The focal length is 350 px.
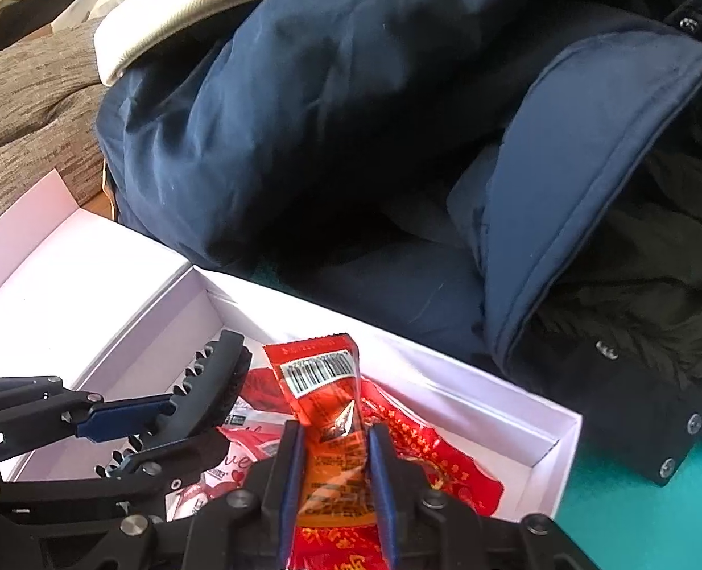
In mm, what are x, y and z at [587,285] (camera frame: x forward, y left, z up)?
(129, -104, 4)

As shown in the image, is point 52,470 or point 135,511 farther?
point 52,470

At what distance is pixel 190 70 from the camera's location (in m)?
0.179

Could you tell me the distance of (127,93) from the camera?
0.563 ft

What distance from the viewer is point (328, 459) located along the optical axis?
0.099 meters

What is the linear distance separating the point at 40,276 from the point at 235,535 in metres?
0.300

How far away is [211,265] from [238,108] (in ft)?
0.268

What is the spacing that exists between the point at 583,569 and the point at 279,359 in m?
0.113

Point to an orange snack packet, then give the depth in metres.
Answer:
[329, 401], 0.113 metres

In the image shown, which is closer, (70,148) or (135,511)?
(135,511)

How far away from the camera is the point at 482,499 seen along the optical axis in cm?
11.4

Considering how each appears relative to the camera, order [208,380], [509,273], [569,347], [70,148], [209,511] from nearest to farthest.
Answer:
[209,511]
[509,273]
[569,347]
[208,380]
[70,148]

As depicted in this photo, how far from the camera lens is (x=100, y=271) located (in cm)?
20.5

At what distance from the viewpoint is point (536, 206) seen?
88mm

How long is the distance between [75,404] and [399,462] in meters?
0.138

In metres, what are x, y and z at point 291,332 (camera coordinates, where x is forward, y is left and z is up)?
(0.186, 0.032, -0.025)

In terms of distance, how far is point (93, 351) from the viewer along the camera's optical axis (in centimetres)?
15.8

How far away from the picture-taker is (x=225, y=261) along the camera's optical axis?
0.515 ft
